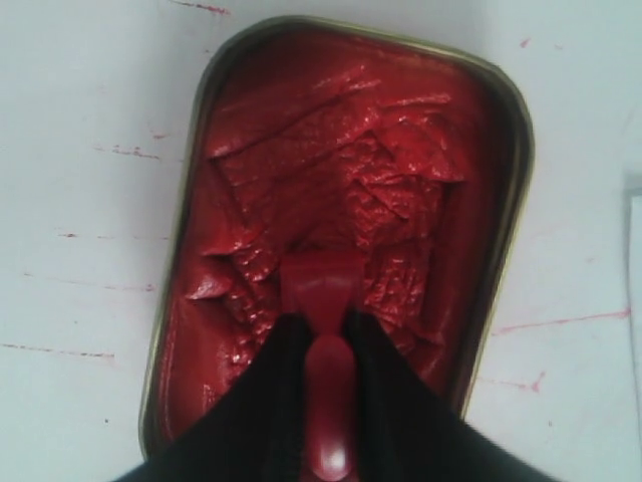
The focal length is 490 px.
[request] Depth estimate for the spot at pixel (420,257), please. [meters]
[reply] 0.140 m
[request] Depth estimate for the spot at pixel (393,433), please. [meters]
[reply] 0.070 m
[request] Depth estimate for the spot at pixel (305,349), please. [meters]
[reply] 0.101 m
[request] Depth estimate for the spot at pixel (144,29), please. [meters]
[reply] 0.140 m
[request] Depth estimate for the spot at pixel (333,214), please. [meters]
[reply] 0.141 m
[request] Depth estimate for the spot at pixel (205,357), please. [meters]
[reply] 0.139 m
